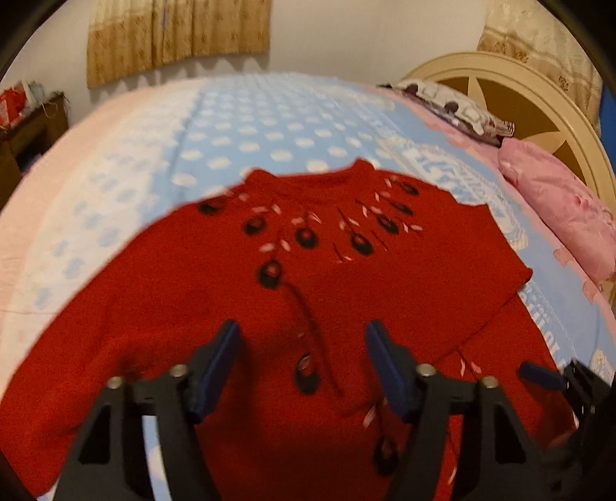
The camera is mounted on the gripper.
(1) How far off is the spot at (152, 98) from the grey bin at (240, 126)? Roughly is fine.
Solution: I'd need a view that shows the grey bin, and this one doesn't.
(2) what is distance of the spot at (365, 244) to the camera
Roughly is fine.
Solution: The spot at (365, 244) sits about 215 millimetres away.
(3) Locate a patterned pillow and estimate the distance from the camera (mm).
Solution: (454, 103), 680 millimetres
